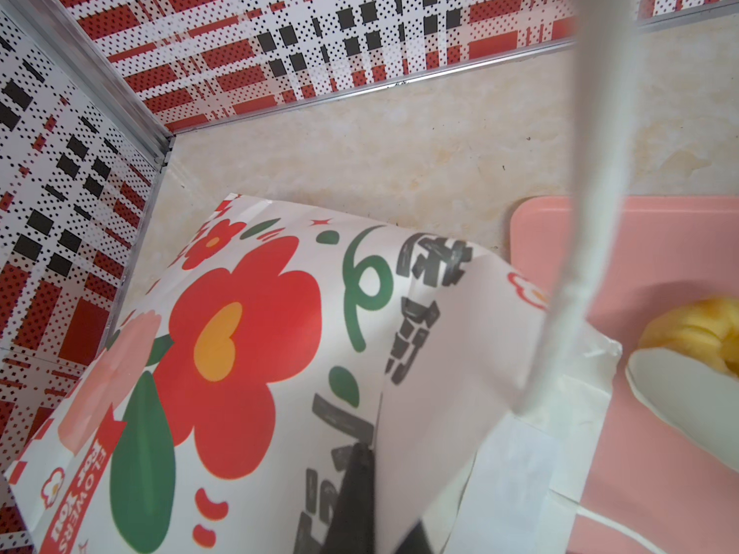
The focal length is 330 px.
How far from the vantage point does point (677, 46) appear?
382mm

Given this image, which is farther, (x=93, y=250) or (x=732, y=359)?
(x=93, y=250)

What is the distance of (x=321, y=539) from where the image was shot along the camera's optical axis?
0.06 metres

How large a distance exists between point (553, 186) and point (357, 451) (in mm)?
333

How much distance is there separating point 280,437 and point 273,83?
0.51 m

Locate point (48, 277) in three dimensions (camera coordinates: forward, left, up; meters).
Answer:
(0.367, 0.351, 0.000)

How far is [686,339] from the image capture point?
199 millimetres

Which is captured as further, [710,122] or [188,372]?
[710,122]

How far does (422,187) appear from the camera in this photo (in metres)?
0.36

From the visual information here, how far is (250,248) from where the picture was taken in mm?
180

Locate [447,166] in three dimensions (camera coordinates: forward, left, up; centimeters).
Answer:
(37.0, -8.8, 11.5)

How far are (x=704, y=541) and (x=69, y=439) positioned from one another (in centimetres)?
36.1

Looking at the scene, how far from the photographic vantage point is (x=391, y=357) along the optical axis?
11.2 cm

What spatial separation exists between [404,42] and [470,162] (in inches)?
8.69

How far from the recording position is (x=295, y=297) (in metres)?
0.14

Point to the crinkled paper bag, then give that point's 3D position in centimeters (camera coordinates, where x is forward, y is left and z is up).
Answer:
(252, 339), at (13.3, 4.6, -2.3)

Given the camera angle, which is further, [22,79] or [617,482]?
[22,79]

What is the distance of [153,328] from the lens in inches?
6.94
